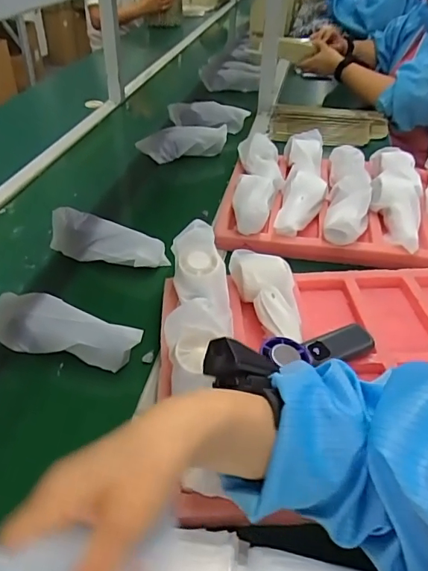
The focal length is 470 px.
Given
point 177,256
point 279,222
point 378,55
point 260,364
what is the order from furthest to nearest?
point 378,55 > point 279,222 > point 177,256 > point 260,364

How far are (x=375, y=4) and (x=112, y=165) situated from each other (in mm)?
1133

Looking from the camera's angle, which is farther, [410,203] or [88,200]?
[88,200]

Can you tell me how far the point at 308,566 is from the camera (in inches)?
14.79

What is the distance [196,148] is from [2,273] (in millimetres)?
505

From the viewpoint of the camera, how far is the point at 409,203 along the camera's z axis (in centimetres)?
76.1

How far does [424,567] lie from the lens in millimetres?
340

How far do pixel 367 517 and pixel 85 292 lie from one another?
518 mm

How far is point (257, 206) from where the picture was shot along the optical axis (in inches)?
28.65

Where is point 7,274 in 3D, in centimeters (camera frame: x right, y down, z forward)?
(-31.1, -1.7, 69.9)

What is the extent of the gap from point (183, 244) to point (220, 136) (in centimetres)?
48.9

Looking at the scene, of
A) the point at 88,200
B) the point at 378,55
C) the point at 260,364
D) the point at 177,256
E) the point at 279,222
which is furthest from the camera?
the point at 378,55

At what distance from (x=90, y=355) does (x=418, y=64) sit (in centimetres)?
108.7

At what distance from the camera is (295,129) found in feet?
3.676

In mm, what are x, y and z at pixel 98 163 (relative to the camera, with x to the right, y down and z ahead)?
(-301, -318, 1212)

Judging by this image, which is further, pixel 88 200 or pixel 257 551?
pixel 88 200

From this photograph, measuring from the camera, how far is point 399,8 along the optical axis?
161.2 cm

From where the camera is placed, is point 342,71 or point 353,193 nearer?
point 353,193

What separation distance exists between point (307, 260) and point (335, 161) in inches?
9.29

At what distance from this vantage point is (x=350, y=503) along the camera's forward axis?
1.151 feet

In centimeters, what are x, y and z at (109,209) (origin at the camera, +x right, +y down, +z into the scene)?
(-27.4, -19.9, 122.8)

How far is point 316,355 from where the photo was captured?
517 millimetres

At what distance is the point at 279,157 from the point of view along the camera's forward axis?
946mm
